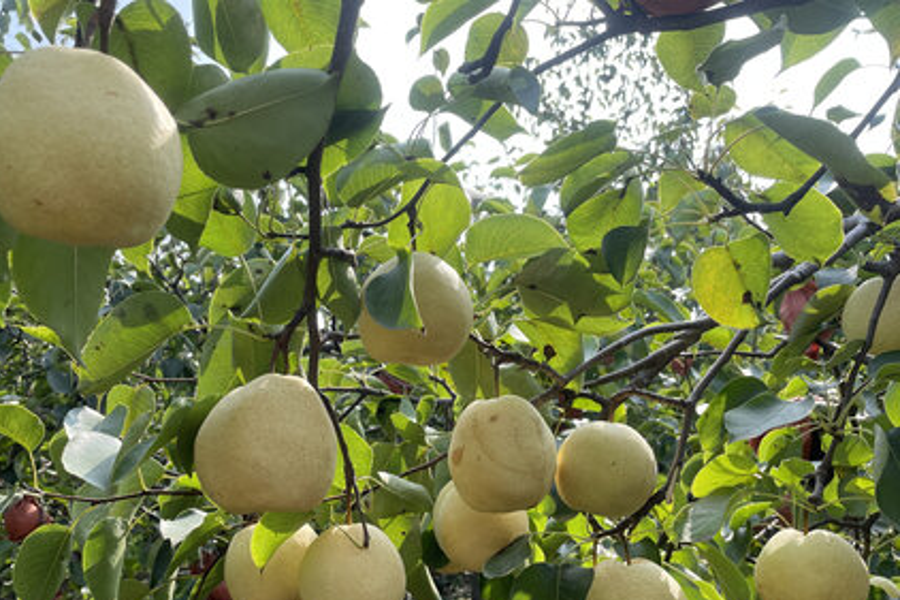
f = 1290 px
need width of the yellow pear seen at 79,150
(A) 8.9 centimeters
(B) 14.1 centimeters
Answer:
A
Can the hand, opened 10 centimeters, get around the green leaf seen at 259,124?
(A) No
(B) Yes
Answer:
B
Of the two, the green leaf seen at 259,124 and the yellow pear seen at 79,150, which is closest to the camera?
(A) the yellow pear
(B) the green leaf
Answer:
A
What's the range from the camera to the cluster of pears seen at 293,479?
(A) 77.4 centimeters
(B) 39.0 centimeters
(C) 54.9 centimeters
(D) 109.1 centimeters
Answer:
A
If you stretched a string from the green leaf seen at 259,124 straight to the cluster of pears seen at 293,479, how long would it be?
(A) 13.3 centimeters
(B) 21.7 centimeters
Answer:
B
